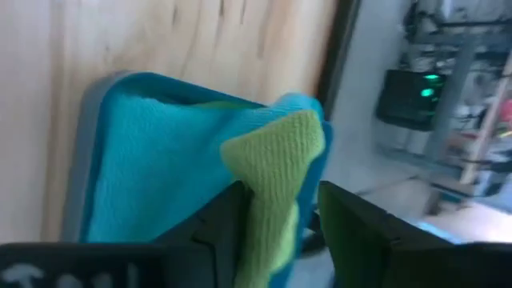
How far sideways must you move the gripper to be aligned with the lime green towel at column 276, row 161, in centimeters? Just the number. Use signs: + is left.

0.3

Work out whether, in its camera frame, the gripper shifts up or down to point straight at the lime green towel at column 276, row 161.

up

